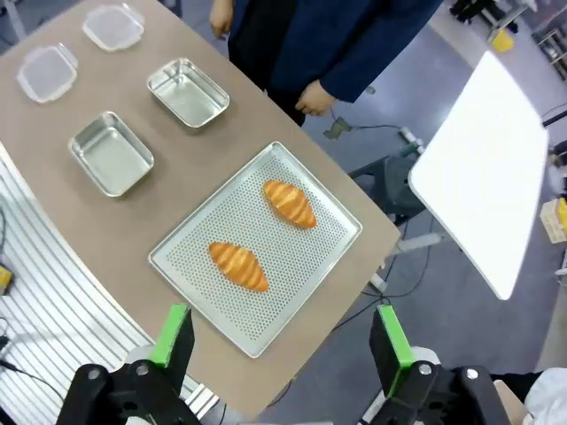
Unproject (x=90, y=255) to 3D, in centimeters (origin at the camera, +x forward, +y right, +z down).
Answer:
(57.8, -40.0, 7.6)

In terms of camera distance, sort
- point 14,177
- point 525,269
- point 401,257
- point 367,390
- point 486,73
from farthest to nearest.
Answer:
point 525,269, point 401,257, point 367,390, point 486,73, point 14,177

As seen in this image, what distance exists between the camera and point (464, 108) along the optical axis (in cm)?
106.2

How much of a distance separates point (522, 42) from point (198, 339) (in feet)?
20.400

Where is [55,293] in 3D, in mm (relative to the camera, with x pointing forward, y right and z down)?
(641, -571, 187)

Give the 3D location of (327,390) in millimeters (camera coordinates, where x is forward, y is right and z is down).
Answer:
(1548, 232, 922)

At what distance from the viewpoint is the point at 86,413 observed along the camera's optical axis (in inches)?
2.51

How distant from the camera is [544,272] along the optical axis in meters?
2.399

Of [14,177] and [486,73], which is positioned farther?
[486,73]

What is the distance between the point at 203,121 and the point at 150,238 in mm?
303

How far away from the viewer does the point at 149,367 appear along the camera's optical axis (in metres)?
0.088

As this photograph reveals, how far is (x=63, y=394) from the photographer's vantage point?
22.89 inches

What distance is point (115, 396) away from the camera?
0.077m

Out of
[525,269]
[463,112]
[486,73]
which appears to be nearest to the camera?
[463,112]

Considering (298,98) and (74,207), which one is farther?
(298,98)

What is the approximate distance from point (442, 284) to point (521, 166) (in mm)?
1038

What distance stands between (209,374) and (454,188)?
879mm

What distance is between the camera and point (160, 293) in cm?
60.7

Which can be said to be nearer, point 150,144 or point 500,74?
point 150,144

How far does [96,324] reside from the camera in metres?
0.660

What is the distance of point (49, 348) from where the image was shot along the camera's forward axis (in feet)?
1.971

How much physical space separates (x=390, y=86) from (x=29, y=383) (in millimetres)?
2626

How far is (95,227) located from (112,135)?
21.3 centimetres
